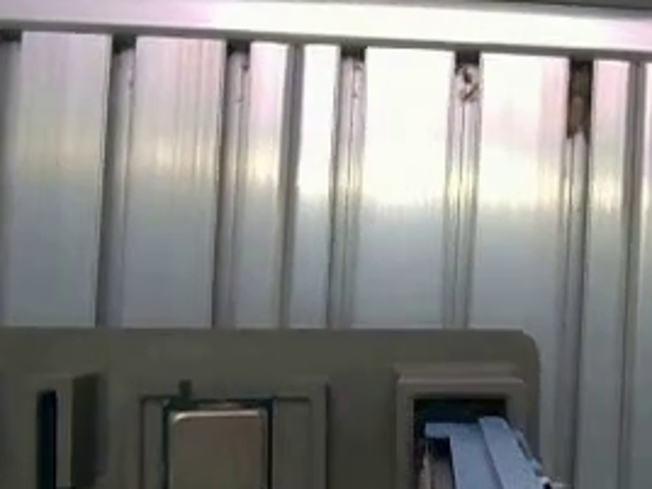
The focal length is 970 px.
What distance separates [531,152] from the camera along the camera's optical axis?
33.3 cm

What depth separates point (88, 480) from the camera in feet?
1.068

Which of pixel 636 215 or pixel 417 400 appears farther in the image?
pixel 636 215

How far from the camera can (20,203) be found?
0.350 m

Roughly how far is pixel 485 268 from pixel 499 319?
0.018 m

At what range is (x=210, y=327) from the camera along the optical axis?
1.116 ft

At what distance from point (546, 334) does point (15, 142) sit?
0.196 m

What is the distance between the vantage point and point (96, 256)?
0.346 metres

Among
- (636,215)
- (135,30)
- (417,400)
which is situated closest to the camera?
(417,400)

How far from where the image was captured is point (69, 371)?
1.092 feet

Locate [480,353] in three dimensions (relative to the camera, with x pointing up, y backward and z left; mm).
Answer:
(-37, -320, -52)

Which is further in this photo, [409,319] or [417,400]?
[409,319]

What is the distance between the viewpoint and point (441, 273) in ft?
1.095

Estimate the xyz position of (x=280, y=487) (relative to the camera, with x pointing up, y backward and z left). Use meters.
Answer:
(-0.080, -0.319, 0.014)

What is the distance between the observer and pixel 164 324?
342 mm

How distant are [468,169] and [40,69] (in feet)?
0.503

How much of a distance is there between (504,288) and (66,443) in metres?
0.152

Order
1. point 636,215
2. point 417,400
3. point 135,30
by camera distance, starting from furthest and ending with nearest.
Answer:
point 135,30 > point 636,215 > point 417,400

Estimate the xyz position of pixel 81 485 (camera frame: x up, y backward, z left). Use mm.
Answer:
(-79, -323, 79)

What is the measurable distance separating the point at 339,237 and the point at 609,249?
94mm

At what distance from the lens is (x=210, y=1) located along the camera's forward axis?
34.7cm

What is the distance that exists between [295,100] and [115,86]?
6.4 centimetres
